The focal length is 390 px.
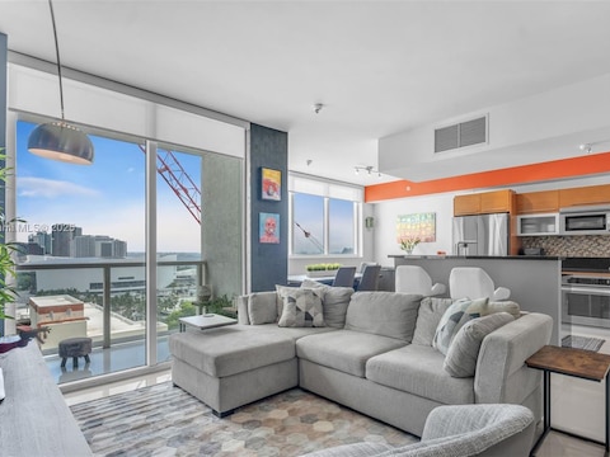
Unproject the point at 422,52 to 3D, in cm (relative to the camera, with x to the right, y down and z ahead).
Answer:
(93, -138, 300)

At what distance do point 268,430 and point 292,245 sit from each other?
16.7 feet

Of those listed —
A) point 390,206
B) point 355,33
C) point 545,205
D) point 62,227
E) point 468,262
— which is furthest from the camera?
point 390,206

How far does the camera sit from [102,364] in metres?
3.69

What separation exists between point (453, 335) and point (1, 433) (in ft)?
7.79

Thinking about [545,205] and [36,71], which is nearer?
[36,71]

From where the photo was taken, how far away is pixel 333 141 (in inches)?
218

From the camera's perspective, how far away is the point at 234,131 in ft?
15.1

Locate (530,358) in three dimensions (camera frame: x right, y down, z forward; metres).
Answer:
(1.37, 0.79, 2.30)

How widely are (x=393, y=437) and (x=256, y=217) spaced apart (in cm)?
295

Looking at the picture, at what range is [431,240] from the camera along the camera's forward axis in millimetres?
7846

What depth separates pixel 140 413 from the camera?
287 cm

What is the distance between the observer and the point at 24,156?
3.24m

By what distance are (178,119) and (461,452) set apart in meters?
4.06

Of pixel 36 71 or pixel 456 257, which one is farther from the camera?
pixel 456 257

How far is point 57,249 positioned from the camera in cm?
344

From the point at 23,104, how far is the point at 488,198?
20.6ft

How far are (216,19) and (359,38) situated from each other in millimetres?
1013

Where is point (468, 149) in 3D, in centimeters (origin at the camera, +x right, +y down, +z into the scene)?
(185, -90, 431)

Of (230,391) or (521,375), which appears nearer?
(521,375)

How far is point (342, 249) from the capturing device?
28.1 feet

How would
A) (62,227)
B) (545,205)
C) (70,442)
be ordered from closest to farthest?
(70,442) < (62,227) < (545,205)

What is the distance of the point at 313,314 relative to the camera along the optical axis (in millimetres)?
3658
